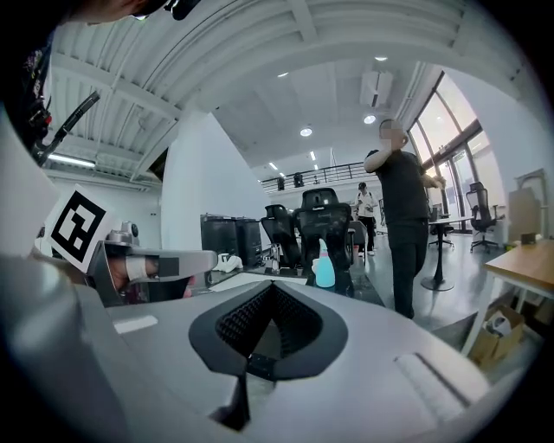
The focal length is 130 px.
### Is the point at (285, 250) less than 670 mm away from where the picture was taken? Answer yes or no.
No.

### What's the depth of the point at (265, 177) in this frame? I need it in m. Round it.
Approximately 7.42 m.

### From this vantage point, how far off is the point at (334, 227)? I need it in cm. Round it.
Approximately 109 cm.

